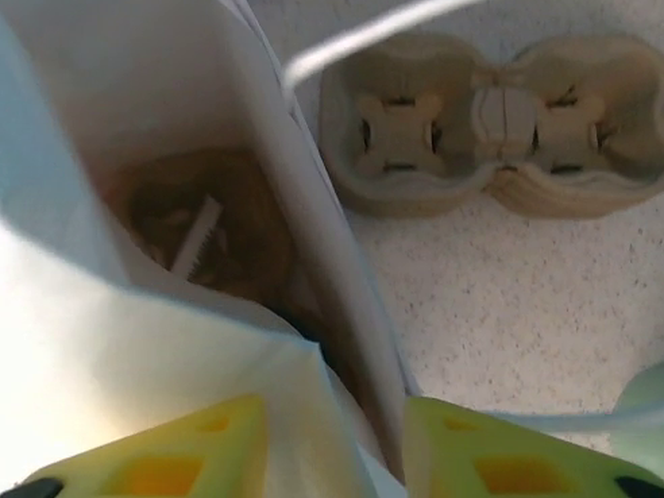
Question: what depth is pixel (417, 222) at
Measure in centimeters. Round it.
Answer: 39

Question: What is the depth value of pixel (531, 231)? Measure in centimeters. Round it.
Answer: 40

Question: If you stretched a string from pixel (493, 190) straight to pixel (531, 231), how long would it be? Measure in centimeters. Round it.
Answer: 7

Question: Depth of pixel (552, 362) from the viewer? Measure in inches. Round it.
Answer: 15

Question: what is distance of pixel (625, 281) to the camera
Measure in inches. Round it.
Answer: 16

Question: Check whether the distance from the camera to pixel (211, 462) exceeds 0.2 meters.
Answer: nope

